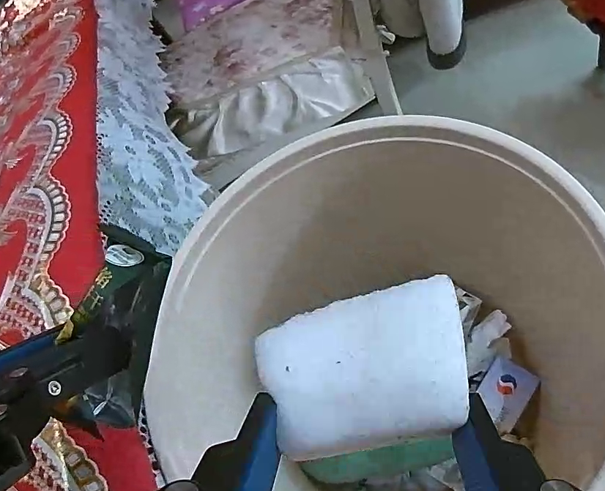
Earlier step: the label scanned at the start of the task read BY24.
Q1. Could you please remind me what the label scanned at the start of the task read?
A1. The label scanned at the start of the task read BY24.

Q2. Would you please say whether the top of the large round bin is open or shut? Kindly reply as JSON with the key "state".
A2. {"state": "open"}

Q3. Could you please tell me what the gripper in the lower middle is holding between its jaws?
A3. A foam block is between the gripper's jaws.

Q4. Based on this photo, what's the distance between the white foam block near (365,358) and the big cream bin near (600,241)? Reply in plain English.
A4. About 6.0 in, straight-line.

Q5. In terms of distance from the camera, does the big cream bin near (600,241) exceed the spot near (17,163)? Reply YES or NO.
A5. NO

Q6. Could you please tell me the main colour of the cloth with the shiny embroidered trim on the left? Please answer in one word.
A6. Red

